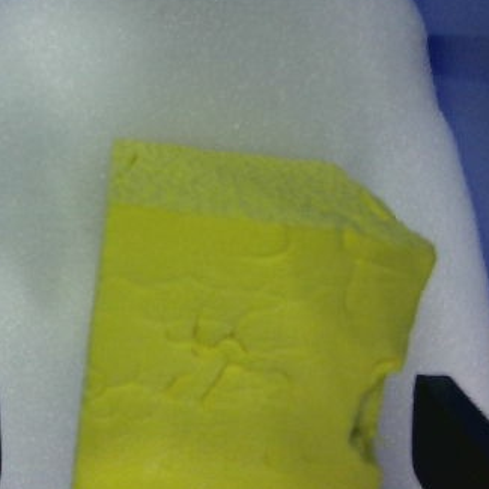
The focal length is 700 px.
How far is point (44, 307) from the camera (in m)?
0.192
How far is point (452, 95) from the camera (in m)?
0.178
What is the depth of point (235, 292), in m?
0.129
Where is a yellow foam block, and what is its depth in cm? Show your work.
Pixel: (261, 285)
Opposite edges: (94, 318), (402, 356)
Span in pixels = sqrt((402 - 94)**2 + (356 - 318)**2) = 310 px
True span ~ 5.9 cm
Depth = focal length * true span / span in pixels = 700 * 5.9 / 310 = 13.3 cm
